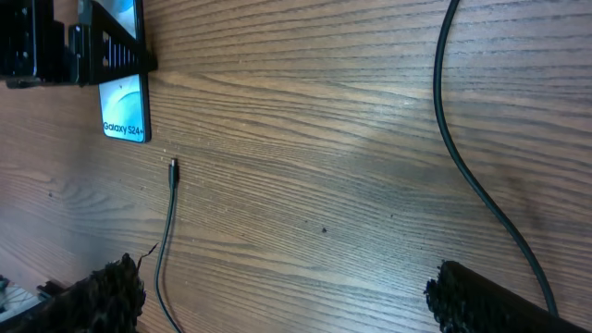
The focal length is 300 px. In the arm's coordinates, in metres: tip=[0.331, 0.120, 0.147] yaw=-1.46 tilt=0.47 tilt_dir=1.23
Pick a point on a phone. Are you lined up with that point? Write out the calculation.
Phone: pixel (124, 92)
Going straight down, the gripper lands at: (377, 168)
Gap right in the picture ~ -0.274 m
Gap up in the picture ~ 0.060 m
Picture right, in the arm's axes = (cos(yaw), sin(yaw)) = (cos(-1.46), sin(-1.46)) = (0.111, -0.994)
Picture up, in the arm's axes = (-sin(yaw), cos(yaw)) = (0.994, 0.111)
Move = gap right * picture right + gap up * picture up = -0.274 * (0.111, -0.994) + 0.060 * (0.994, 0.111) = (0.029, 0.279) m
Target = tip + move = (0.331, 0.120) + (0.029, 0.279) = (0.360, 0.399) m
Length of the move = sqrt(0.029**2 + 0.279**2) = 0.281 m
Lined up (within 0.02 m)? 0.281 >= 0.02, so no
